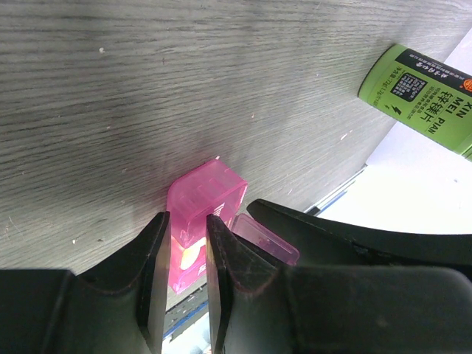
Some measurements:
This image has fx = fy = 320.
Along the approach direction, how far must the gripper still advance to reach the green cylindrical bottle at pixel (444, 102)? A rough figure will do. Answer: Looks like 10 cm.
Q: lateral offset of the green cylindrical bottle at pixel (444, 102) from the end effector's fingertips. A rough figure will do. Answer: Maybe 18 cm to the right.
